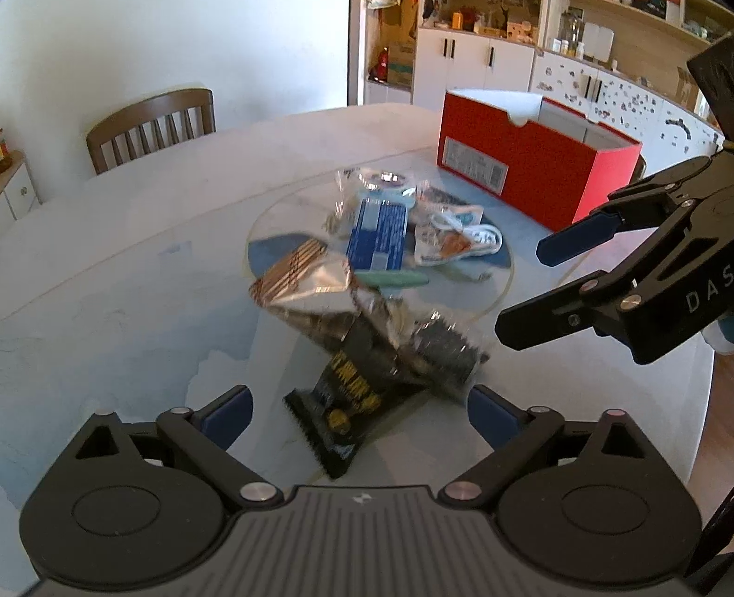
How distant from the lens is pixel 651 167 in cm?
128.5

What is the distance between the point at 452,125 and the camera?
37.4 centimetres

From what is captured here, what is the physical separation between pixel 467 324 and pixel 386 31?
105.73 inches

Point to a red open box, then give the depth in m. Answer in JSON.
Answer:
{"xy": [537, 158], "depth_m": 0.315}

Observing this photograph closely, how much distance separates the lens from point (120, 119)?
2.348ft

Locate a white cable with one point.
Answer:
(477,235)

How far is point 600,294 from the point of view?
0.105 metres

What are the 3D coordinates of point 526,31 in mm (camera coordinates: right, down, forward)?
(925, -1554, 1447)

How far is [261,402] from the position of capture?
7.12 inches

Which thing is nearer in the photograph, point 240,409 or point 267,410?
point 240,409

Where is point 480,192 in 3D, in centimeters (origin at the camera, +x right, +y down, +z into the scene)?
(13.1, -12.3, 38.2)

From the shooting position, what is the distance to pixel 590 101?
53.52 inches

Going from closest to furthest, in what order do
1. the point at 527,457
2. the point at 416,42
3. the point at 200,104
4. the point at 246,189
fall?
the point at 527,457
the point at 246,189
the point at 200,104
the point at 416,42

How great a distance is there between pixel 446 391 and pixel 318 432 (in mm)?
72

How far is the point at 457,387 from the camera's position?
18.0 centimetres

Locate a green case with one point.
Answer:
(393, 280)

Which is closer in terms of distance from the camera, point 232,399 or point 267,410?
point 232,399

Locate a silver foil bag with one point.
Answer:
(314, 279)

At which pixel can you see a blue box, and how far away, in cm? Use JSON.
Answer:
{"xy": [379, 235], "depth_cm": 25.7}

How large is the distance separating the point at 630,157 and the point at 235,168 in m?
0.511

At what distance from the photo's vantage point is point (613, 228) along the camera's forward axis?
166 mm

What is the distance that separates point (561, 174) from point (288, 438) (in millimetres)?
337
